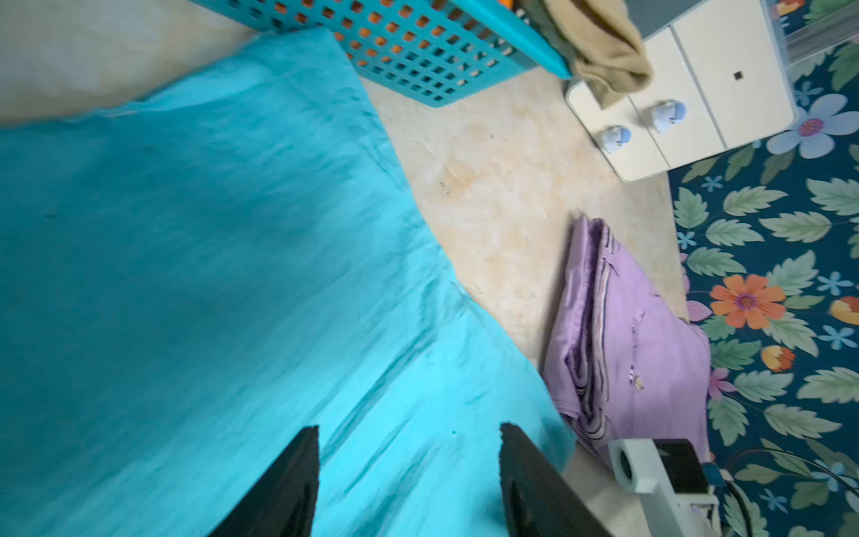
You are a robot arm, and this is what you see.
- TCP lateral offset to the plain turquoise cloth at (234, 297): 8.9 centimetres left
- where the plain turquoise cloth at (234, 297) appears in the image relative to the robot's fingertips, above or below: above
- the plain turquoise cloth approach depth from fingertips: 6.1 centimetres
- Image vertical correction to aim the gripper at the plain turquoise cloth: up
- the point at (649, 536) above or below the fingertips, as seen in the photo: below
